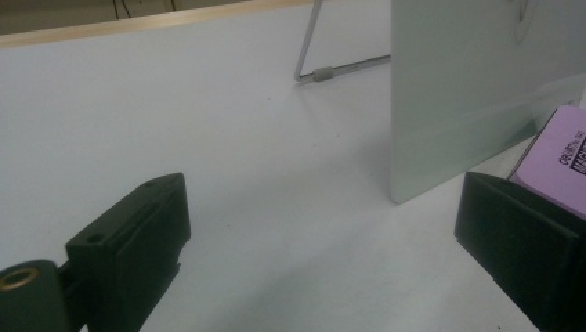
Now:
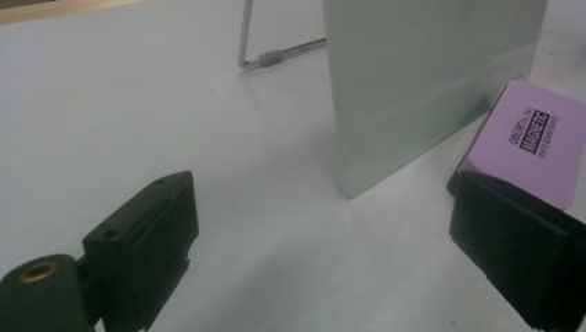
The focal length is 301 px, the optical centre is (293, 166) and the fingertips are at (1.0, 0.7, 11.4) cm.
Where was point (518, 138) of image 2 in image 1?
[568, 159]
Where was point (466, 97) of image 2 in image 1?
[514, 118]
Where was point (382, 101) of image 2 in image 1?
[435, 114]
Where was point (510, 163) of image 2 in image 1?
[560, 182]
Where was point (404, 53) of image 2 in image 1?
[459, 71]
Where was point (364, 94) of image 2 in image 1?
[420, 106]
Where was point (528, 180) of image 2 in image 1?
[579, 199]
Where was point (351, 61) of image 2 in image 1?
[412, 75]
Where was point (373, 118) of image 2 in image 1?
[427, 129]
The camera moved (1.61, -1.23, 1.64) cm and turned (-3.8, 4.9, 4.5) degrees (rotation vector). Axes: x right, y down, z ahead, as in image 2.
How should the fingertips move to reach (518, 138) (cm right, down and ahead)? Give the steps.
In image 1: (568, 159)
Lens distortion: small
With the camera's turn undone = (568, 159) rotated by (3.8, -4.9, -4.5) degrees = (523, 121)
Disparity in y = 121 − 138 = -17 px
Pixels from centre = 121 − 166 = -45 px
Depth = (focal length × move down − pixels from centre × move ahead) ÷ disparity = (301 × (-1.23) − (-45) × 1.64) ÷ (-17) = (-370.23 − (-73.8)) ÷ (-17) = -296.43 ÷ (-17) = 17.4 cm
Right of the camera ≈ 13.2 cm
Down from the camera ≈ -1.6 cm
From the fingertips = (right, down, depth) − fingertips = (13.2, -1.6, 17.4) − (1.0, 0.7, 11.4) = (12.2, -2.3, 6.0) cm
Between the fingers? no
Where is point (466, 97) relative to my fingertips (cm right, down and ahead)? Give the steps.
In image 1: (514, 118)
Lens distortion: small
With the camera's turn undone = (514, 118) rotated by (3.8, -4.9, -4.5) degrees = (474, 85)
Disparity in y = 85 − 97 = -12 px
Pixels from centre = 85 − 166 = -81 px
Depth = (focal length × move down − pixels from centre × move ahead) ÷ disparity = (301 × (-1.23) − (-81) × 1.64) ÷ (-12) = (-370.23 − (-132.84)) ÷ (-12) = -237.39 ÷ (-12) = 19.8 cm
Right of the camera = (x − centre x) × depth ÷ focal length = (466 − 293) × 19.8 ÷ 301 = 11.4 cm
Down from the camera = (y − centre y) × depth ÷ focal length = (97 − 166) × 19.8 ÷ 301 = -4.5 cm
From the fingertips = (right, down, depth) − fingertips = (11.4, -4.5, 19.8) − (1.0, 0.7, 11.4) = (10.4, -5.2, 8.4) cm
Between the fingers? no
